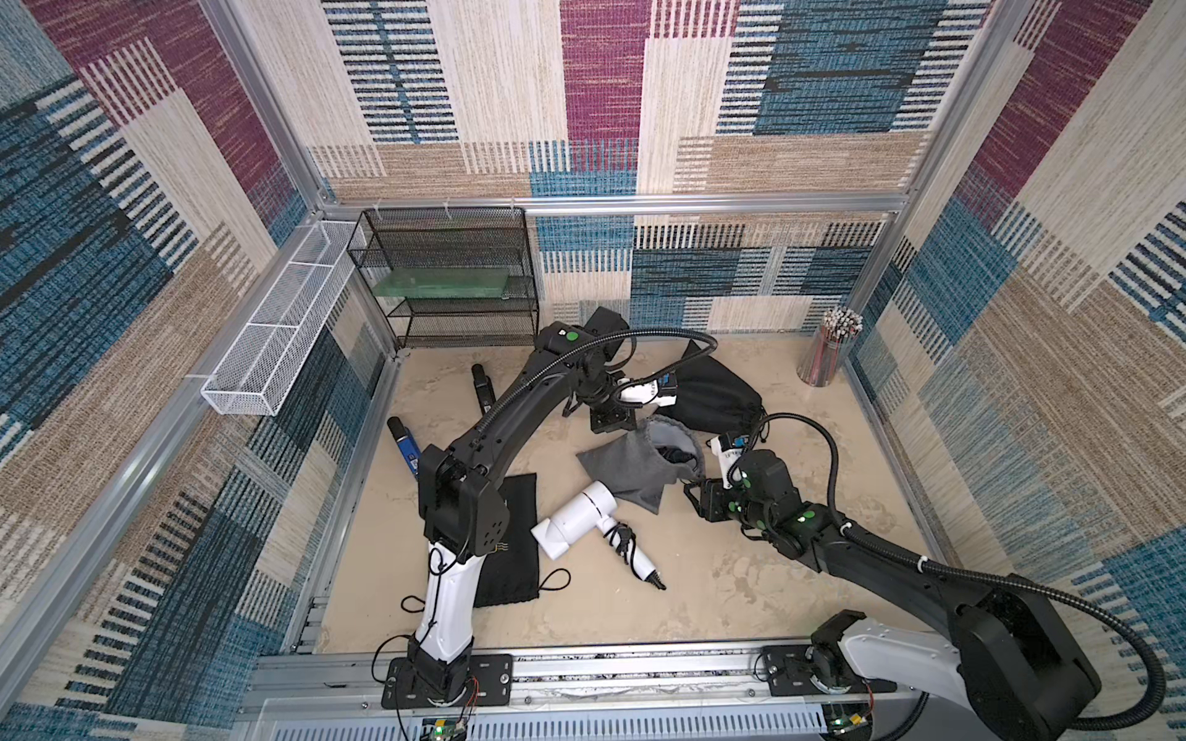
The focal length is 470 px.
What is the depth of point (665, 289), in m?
1.166
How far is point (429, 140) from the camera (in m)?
0.862
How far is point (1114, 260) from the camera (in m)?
0.597
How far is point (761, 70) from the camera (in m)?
0.784
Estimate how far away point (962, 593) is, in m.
0.463
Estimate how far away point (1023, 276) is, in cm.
72.5
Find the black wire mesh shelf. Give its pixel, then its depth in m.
(439, 276), 1.089 m
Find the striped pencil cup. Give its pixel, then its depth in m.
(818, 367), 1.088 m
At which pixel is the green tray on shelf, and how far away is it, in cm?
(410, 283), 100.6 cm
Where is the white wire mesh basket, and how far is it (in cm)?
(257, 371), 72.0 cm
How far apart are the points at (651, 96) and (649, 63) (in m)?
0.050
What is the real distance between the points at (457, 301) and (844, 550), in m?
0.984
